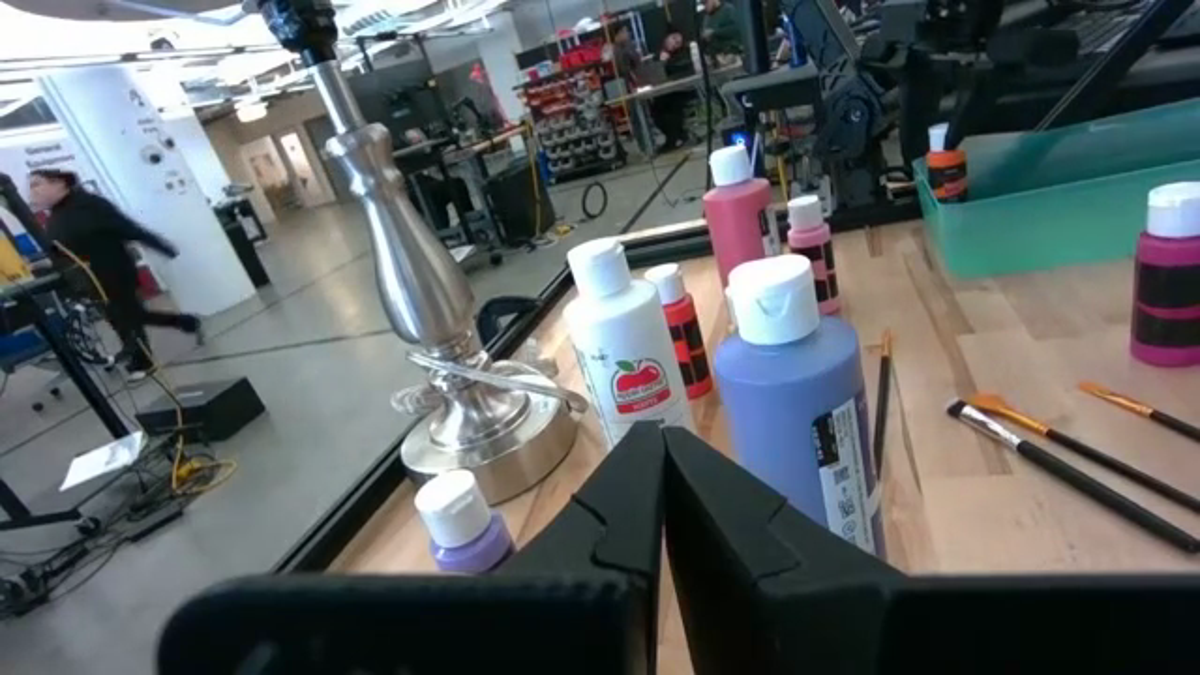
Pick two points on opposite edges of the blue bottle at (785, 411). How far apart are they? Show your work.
Real size ≈ 4.8 cm
Edges: (728, 419), (864, 402)
Size in pixels = √((864 − 728)² + (419 − 402)²) = 137 px
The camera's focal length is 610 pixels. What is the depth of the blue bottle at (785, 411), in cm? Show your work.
Depth = focal length × real size / size in pixels = 610 × 4.8 / 137 = 21.4 cm
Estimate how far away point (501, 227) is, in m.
3.836
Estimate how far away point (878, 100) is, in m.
0.637
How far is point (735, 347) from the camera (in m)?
0.227
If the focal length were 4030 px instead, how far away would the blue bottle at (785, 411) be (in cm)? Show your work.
Depth = focal length × real size / size in pixels = 4030 × 4.8 / 137 = 141.2 cm
